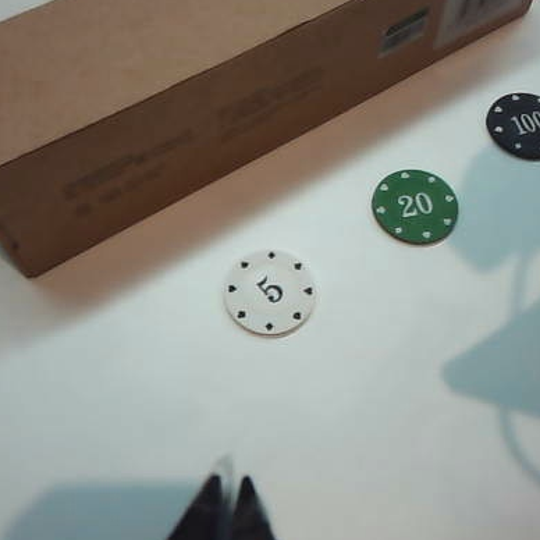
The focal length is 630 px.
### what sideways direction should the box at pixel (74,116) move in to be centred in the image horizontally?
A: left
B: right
B

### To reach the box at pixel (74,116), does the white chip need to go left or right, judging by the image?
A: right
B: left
B

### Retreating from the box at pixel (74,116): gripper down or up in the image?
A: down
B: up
A

